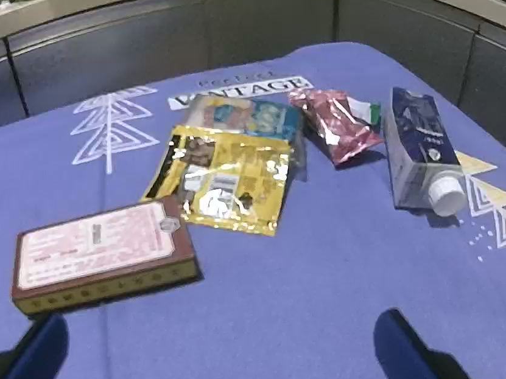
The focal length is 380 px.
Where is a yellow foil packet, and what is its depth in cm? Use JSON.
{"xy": [225, 179], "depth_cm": 28.6}
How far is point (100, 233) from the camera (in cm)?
23.8
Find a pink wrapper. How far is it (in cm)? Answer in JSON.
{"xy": [343, 135], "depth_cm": 31.1}
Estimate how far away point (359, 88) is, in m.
0.414
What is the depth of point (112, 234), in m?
0.237
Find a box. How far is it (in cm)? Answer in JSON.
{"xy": [134, 248], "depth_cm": 22.8}
